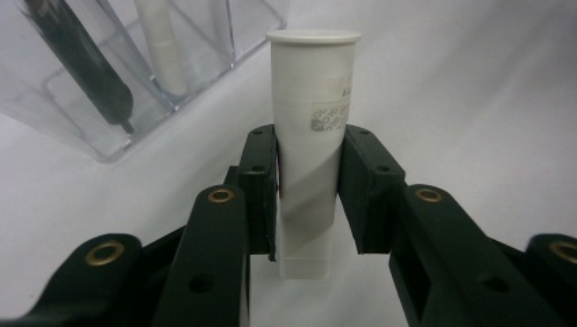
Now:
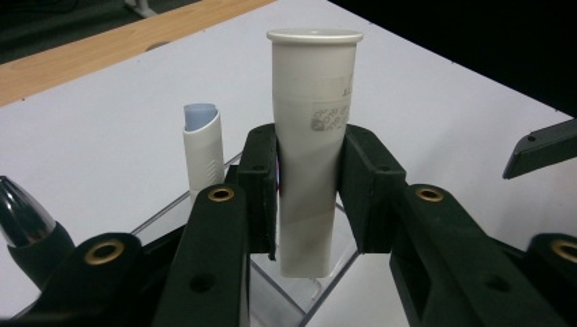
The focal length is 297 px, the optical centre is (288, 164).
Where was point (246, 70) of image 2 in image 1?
out of view
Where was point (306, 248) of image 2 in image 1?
moved
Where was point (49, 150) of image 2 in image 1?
out of view
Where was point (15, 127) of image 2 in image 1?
out of view
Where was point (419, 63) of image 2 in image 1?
out of view
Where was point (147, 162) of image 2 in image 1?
out of view
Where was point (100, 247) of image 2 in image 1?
on the gripper
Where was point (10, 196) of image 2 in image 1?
moved
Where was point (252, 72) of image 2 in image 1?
out of view
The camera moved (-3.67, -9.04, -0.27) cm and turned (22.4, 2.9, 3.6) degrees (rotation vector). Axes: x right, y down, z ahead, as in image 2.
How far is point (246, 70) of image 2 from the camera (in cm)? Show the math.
In image 1: out of view, so can't triangulate
Depth ≈ 32.8 cm
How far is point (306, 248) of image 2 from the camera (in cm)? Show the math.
In image 1: it moved, so can't triangulate
Depth ≈ 10.4 cm
